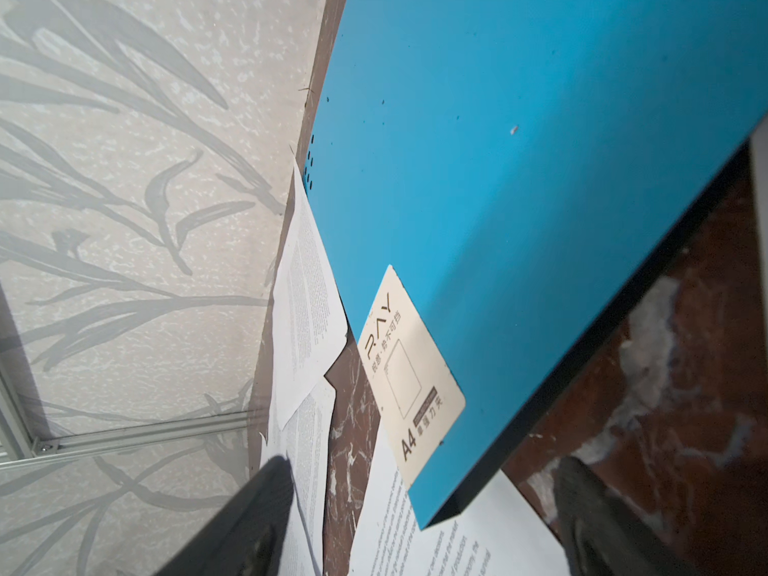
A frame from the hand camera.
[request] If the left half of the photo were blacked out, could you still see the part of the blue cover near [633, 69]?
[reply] yes
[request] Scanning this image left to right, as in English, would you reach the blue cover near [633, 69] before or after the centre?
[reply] after
